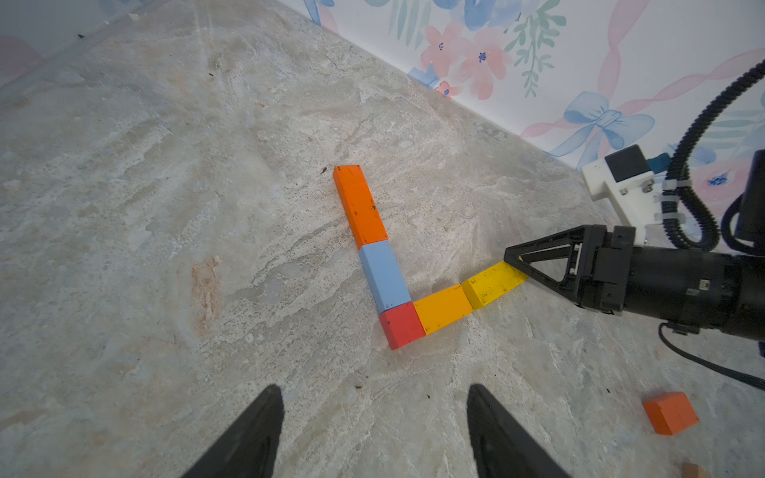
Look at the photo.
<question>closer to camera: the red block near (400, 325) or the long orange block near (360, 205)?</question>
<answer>The red block.</answer>
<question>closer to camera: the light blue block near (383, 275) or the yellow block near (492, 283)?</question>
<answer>The light blue block.</answer>
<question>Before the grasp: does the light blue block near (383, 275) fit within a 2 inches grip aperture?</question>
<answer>Yes.</answer>
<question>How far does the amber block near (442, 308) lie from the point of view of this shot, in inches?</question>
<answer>9.9 inches.</answer>
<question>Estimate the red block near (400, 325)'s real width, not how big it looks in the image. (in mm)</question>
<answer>33 millimetres.</answer>
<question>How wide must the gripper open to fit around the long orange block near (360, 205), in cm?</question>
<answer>3.2 centimetres.</answer>
